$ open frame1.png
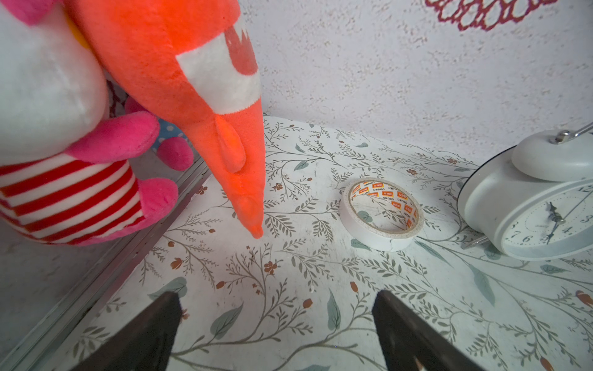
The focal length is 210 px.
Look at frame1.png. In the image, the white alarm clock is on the right.
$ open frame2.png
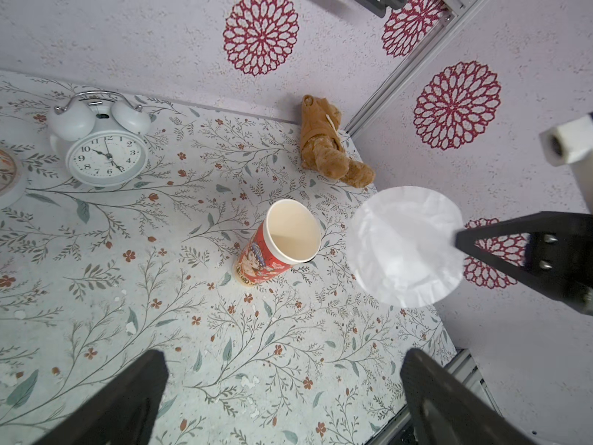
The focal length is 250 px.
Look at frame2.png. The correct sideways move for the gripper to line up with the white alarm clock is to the left.
